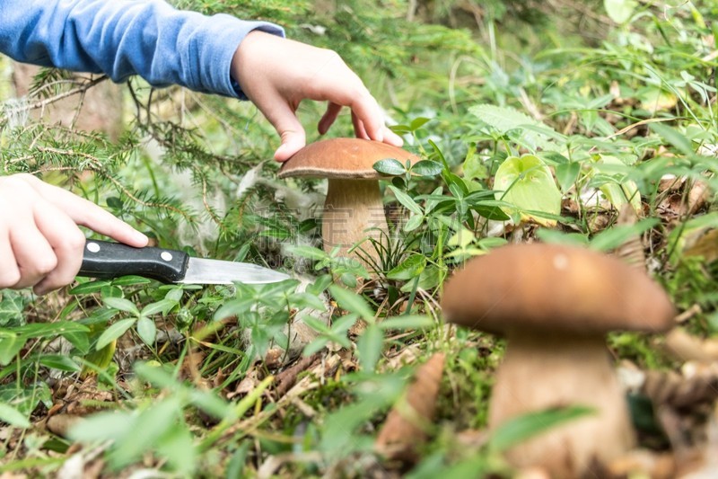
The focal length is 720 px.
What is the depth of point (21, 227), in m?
0.456
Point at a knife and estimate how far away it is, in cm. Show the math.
Position in the image: (169, 265)
Edge pixels: (83, 256), (287, 278)
Span in the image = √((287 - 83)² + (278 - 256)²) = 205 px
True span ≈ 15.6 cm
Depth = focal length · true span / span in the image = 720 · 15.6 / 205 = 54.8 cm
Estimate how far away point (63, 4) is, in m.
0.687
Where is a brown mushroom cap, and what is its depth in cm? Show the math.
Position in the image: (555, 292)
Edge pixels: (445, 287), (669, 301)
Span in the image = √((669 - 445)² + (301 - 287)²) = 224 px
True span ≈ 8.7 cm
Depth = focal length · true span / span in the image = 720 · 8.7 / 224 = 28.0 cm
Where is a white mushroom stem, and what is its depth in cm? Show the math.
Position in the image: (563, 386)
Edge pixels: (514, 331), (602, 462)
Span in the image = √((602 - 514)² + (462 - 331)²) = 158 px
True span ≈ 6.6 cm
Depth = focal length · true span / span in the image = 720 · 6.6 / 158 = 30.1 cm
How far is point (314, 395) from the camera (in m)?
0.420
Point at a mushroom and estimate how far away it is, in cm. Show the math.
Position in the image: (558, 342)
Edge pixels: (531, 245), (591, 465)
Span in the image = √((591 - 531)² + (465 - 245)²) = 228 px
True span ≈ 9.1 cm
Depth = focal length · true span / span in the image = 720 · 9.1 / 228 = 28.7 cm
